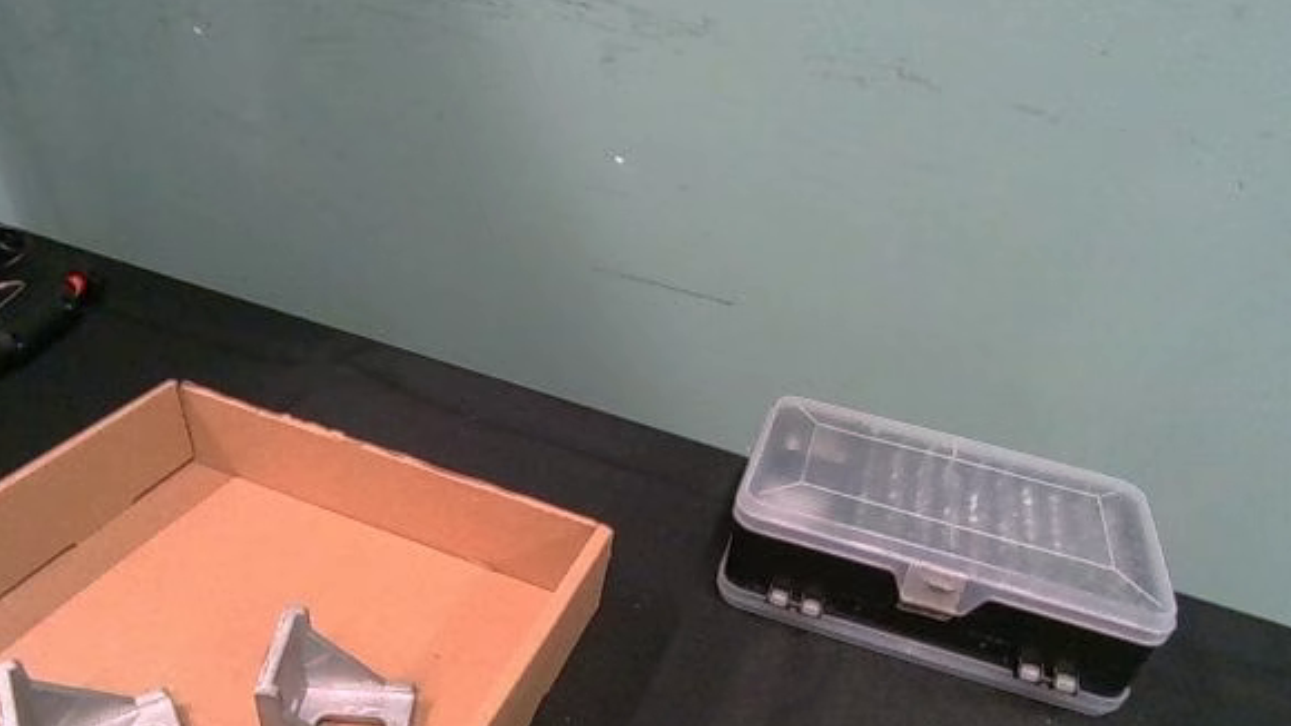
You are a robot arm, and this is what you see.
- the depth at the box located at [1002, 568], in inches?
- It's about 12.1 inches away.
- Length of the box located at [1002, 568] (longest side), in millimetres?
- That's around 152 millimetres.
